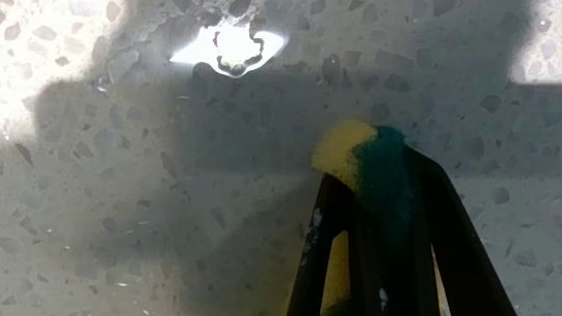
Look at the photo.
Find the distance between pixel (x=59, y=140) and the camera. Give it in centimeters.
It's roughly 13.3 centimetres from the lens.
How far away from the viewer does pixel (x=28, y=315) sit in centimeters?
I'd estimate 14.7 centimetres.
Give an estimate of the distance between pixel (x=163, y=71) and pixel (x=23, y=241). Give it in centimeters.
roughly 4.8 centimetres
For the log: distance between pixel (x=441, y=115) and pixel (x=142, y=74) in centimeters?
About 5.6 centimetres, straight-line.
